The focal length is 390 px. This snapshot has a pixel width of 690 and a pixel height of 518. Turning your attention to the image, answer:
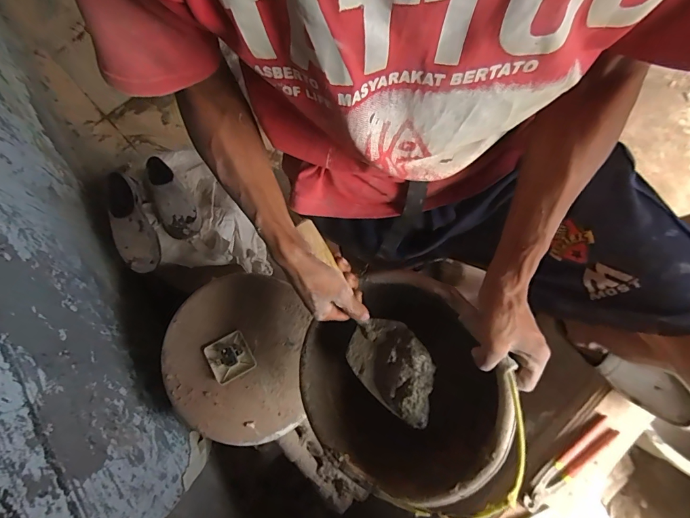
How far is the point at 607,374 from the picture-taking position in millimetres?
739

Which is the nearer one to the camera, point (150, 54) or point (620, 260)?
point (150, 54)

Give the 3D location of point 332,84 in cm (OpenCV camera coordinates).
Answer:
(-1.0, -11.7, 26.3)

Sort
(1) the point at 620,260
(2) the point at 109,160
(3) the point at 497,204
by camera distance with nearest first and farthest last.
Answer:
1. (1) the point at 620,260
2. (3) the point at 497,204
3. (2) the point at 109,160

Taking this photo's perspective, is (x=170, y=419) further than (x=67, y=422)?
Yes

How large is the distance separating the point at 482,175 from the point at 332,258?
0.208 meters

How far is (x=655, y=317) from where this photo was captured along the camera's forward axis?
1.394 feet

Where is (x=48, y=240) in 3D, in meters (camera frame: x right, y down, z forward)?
(-0.640, -0.040, 0.782)

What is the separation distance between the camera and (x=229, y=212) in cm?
103.3

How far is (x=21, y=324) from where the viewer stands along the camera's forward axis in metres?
0.556

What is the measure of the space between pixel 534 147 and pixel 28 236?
34.20 inches

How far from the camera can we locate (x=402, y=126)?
328mm

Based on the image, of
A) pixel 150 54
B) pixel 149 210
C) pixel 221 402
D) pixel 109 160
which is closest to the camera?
pixel 150 54

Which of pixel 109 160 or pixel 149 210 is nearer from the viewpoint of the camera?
pixel 149 210

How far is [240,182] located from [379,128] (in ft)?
0.564

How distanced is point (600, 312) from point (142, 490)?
72.4 cm

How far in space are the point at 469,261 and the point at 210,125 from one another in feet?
1.525

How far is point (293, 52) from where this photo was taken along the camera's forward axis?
0.850ft

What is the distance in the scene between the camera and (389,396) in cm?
49.1

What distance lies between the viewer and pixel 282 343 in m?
0.779

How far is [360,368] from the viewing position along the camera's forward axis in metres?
0.517

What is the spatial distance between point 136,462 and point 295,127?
0.628 meters

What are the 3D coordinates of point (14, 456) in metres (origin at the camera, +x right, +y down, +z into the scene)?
(-0.383, 0.228, 0.417)
